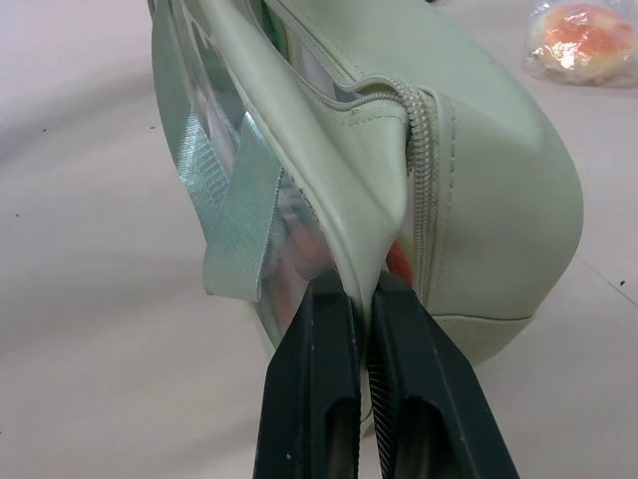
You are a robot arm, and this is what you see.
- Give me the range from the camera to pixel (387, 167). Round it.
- 0.09 metres
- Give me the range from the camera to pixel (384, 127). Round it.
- 0.09 metres
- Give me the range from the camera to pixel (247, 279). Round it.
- 0.13 metres
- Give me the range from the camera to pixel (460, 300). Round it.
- 0.11 metres
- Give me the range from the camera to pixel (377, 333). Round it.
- 0.07 metres
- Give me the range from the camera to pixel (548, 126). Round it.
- 0.11 metres
